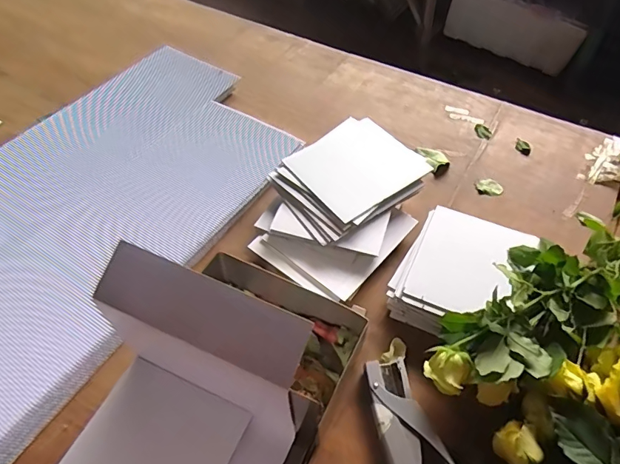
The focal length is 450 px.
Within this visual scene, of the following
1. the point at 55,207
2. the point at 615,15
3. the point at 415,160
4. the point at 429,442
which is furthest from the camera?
the point at 615,15

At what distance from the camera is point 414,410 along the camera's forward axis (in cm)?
50.5

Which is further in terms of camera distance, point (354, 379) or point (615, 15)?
point (615, 15)

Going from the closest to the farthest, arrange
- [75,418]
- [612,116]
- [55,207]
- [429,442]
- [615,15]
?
[429,442], [75,418], [55,207], [615,15], [612,116]

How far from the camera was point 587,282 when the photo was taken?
565mm

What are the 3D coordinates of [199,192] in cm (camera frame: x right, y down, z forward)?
(-24.3, -9.0, 100.5)

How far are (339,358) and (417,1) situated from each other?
186.8 cm

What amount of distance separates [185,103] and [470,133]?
1.836 feet

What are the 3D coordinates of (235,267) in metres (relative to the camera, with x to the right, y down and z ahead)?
(-0.094, 0.045, 0.586)

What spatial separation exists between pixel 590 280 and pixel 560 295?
68 millimetres

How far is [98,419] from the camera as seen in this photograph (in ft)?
1.719

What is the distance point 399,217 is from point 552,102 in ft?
5.581

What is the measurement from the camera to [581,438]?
1.501ft

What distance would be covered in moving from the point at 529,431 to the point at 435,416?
0.334ft

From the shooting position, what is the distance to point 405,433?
0.495 metres

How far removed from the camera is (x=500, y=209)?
2.299 ft

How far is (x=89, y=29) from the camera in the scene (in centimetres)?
110.2

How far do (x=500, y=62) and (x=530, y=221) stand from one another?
1619mm

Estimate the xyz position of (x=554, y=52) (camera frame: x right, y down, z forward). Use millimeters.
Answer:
(1059, -775, 1828)

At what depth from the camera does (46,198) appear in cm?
88.2

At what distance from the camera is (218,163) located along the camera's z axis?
0.990 meters

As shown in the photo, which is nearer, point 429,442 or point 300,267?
point 429,442

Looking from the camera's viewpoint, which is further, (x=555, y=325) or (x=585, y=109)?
(x=585, y=109)
